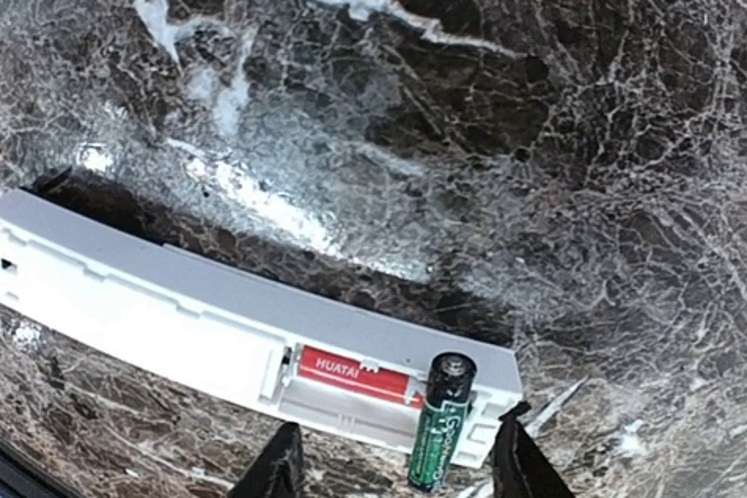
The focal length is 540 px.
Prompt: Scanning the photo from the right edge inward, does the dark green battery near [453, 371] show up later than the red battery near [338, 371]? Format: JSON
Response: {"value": "no"}

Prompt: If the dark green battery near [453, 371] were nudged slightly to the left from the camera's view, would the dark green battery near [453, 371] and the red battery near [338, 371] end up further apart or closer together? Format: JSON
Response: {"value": "closer together"}

